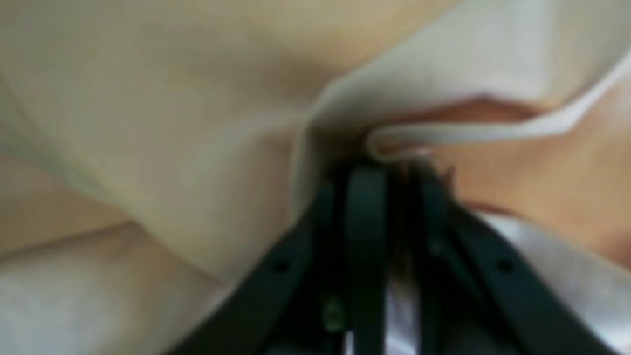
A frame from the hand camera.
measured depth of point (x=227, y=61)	14 centimeters
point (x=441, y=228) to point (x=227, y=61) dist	8 centimeters
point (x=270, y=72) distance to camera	14 centimeters
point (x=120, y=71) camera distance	15 centimeters
